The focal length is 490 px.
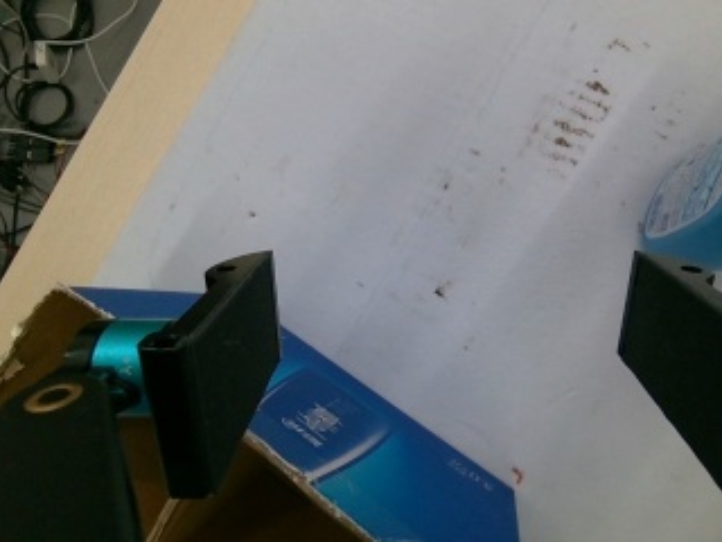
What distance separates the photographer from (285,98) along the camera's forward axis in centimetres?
38.5

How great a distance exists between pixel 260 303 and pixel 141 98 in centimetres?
40.5

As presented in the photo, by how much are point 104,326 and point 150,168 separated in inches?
14.97

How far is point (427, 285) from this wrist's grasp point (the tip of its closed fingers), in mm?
240

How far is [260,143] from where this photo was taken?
388mm

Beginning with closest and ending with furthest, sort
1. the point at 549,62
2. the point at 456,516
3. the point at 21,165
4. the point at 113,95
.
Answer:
the point at 456,516, the point at 549,62, the point at 113,95, the point at 21,165

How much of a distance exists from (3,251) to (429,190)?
1.37 metres

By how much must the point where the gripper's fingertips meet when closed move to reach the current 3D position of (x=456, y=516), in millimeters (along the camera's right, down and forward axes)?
(27, 116, 129)

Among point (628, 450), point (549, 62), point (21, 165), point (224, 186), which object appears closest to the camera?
point (628, 450)

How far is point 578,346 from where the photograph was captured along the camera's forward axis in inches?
12.63

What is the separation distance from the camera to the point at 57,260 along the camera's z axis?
0.44 meters

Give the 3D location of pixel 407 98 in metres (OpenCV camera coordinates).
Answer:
(0.035, -0.129, 0.362)

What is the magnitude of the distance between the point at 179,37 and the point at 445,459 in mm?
398

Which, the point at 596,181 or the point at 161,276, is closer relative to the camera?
the point at 596,181

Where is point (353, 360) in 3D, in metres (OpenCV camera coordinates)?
(-0.005, 0.065, 0.359)

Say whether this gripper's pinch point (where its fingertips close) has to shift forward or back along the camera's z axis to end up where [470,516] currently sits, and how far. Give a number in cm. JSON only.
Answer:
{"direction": "forward", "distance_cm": 13.9}

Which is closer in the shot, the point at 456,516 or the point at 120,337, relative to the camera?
the point at 120,337

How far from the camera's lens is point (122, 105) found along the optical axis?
0.44 meters

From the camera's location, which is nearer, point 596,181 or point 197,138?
point 596,181

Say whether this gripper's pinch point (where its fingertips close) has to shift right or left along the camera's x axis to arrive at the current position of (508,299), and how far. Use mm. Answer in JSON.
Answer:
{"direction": "right", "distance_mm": 83}

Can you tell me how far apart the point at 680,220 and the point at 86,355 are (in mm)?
279

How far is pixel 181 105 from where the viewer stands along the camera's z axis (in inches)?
16.59

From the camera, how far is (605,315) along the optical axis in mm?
317

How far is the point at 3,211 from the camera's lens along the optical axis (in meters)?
1.33

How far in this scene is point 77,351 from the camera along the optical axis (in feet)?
0.27

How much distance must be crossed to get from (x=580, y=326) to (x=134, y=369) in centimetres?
30.7

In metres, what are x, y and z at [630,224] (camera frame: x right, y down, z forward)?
(0.184, -0.032, 0.317)
